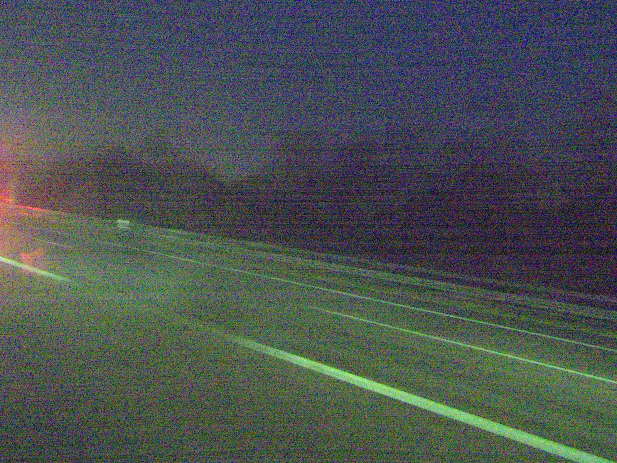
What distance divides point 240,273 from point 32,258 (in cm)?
672

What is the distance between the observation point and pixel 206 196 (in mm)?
33182

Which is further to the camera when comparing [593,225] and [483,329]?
[593,225]

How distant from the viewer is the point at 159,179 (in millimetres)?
35635

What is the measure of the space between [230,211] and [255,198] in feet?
10.4

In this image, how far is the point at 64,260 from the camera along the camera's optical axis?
11533 mm

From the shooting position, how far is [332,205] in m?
28.0

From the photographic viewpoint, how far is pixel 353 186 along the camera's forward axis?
28.2 metres

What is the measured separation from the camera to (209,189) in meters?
33.1

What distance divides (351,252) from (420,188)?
5.66 meters

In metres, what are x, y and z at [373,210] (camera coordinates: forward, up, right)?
(25.03, 1.35, 4.24)

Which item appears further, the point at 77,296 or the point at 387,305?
the point at 387,305

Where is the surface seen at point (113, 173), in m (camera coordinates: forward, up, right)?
(39.35, 5.75, -20.10)

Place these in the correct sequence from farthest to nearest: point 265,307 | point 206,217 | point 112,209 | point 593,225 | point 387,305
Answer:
1. point 112,209
2. point 206,217
3. point 593,225
4. point 387,305
5. point 265,307

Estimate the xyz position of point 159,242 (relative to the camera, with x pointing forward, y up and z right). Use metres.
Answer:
(24.15, -0.70, -9.45)

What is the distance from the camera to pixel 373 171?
79.0ft

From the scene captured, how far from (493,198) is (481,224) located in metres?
1.60

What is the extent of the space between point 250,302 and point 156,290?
2.12 metres

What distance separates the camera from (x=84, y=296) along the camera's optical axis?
276 inches

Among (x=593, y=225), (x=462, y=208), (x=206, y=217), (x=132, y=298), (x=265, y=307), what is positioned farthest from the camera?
(x=206, y=217)

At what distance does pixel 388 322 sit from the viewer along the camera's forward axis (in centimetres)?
862

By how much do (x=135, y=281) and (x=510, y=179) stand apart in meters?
20.6
